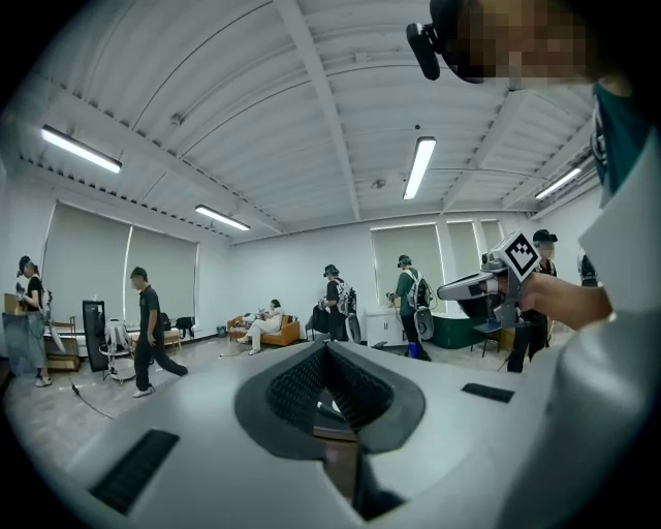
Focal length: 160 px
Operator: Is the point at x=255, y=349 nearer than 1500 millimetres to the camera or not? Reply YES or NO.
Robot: NO
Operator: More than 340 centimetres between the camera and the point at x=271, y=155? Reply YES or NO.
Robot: NO
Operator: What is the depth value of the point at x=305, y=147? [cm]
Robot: 165.4
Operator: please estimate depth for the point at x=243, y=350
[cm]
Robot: 293.5
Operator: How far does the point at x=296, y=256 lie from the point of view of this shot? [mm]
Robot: 3969
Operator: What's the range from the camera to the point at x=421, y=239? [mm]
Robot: 3418
